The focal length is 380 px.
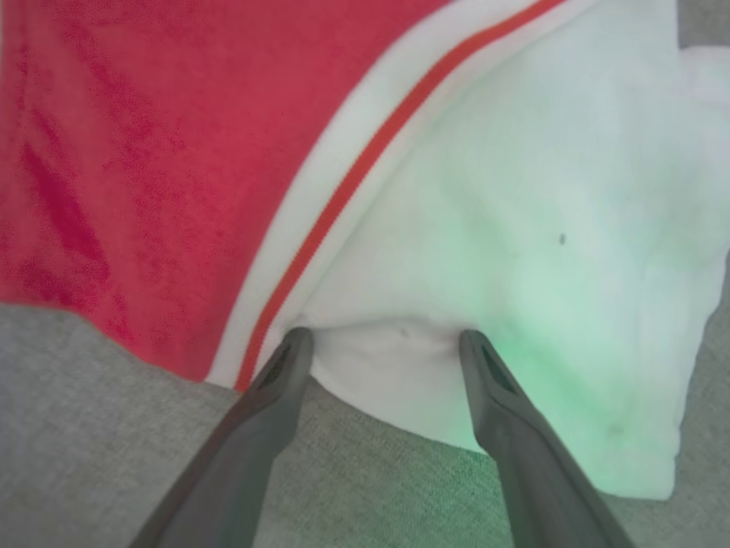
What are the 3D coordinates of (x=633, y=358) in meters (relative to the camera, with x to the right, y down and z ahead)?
(0.072, 0.023, 0.096)

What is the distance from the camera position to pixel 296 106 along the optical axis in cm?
8.7

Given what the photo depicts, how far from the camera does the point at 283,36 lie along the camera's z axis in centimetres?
8.3

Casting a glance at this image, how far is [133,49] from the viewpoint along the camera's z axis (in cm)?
8.1

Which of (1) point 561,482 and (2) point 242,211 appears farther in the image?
(2) point 242,211

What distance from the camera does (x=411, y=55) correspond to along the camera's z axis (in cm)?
8.6

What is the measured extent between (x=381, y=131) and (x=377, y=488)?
0.304 feet

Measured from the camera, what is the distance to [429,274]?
0.304ft

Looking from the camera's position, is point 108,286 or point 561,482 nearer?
point 561,482

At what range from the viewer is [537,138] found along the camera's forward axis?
0.304ft

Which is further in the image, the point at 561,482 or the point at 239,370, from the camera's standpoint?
the point at 239,370

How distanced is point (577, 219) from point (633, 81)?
0.040m

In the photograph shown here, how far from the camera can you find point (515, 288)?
9.4 cm

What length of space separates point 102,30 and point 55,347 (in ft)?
0.238

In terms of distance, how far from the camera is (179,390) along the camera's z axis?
0.306 feet

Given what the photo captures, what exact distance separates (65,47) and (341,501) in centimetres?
12.7

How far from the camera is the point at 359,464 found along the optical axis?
10.0 cm

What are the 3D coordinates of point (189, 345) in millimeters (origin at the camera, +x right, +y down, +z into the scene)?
(-42, 17, 92)

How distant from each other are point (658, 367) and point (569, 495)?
6.3 cm

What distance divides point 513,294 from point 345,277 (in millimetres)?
43

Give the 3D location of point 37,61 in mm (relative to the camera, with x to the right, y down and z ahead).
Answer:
(-71, -46, 81)
